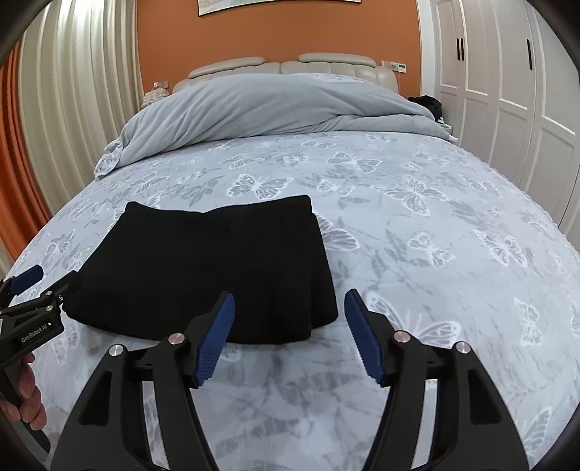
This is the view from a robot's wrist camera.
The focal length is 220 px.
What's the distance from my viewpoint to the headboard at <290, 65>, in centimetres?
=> 138 centimetres
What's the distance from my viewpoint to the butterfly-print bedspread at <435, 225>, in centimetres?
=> 31 centimetres
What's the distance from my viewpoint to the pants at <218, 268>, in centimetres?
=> 21 centimetres
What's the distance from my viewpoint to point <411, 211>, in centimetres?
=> 35 centimetres
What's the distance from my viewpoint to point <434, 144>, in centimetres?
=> 73 centimetres
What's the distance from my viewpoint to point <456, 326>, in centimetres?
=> 17 centimetres
